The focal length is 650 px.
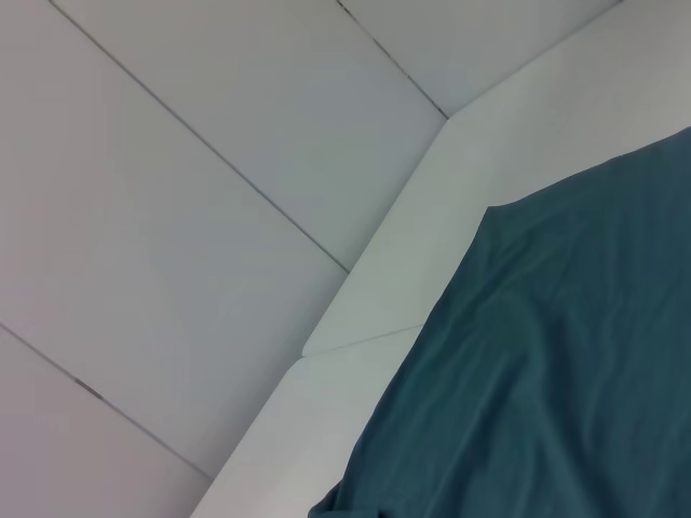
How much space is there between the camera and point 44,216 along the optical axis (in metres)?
0.893

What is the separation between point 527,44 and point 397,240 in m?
0.375

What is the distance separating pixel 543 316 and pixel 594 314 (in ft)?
0.177

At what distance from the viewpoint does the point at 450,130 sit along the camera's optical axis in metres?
1.169

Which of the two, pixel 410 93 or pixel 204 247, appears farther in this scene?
pixel 410 93

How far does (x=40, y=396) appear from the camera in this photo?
86.7 cm

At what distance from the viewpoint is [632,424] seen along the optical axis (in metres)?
0.393

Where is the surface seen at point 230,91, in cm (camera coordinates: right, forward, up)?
(-19.1, 103.4, 27.0)

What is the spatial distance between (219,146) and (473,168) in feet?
1.281

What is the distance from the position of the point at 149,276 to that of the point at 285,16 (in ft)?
1.596

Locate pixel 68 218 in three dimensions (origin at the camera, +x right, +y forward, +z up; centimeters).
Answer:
(-38.9, 90.7, 6.0)

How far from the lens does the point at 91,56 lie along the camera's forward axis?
940 mm

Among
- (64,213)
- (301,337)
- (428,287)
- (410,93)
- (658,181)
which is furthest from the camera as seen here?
(410,93)

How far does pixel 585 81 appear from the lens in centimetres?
83.1

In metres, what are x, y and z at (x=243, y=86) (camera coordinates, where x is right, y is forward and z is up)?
(-0.172, 1.045, 0.279)

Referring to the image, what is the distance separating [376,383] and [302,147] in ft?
1.661

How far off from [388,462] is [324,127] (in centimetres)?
67.3

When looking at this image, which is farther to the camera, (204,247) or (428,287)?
(204,247)

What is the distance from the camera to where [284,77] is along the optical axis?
108.0cm

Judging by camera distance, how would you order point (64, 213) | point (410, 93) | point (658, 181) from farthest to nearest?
point (410, 93) → point (64, 213) → point (658, 181)

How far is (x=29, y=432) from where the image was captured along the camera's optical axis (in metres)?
0.856

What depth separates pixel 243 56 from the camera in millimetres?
1049
